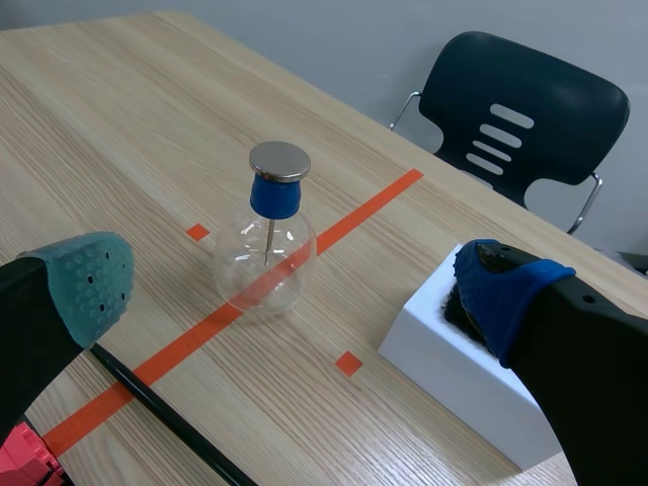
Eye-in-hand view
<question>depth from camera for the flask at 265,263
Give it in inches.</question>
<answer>13.1</answer>
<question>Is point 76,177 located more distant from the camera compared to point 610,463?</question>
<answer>yes</answer>
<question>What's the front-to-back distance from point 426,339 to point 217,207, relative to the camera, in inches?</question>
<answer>5.8</answer>
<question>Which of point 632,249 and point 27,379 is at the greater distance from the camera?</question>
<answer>point 632,249</answer>
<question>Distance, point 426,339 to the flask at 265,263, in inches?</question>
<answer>5.8</answer>
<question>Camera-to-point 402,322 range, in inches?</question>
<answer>13.3</answer>
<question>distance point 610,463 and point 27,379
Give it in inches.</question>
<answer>4.6</answer>
